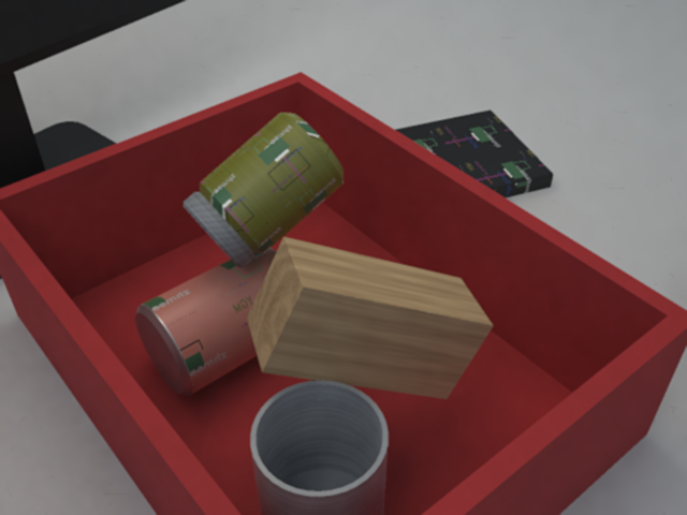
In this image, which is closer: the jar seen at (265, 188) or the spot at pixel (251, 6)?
the jar seen at (265, 188)

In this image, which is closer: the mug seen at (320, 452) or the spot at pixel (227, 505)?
the spot at pixel (227, 505)

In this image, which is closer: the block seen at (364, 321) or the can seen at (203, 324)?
the block

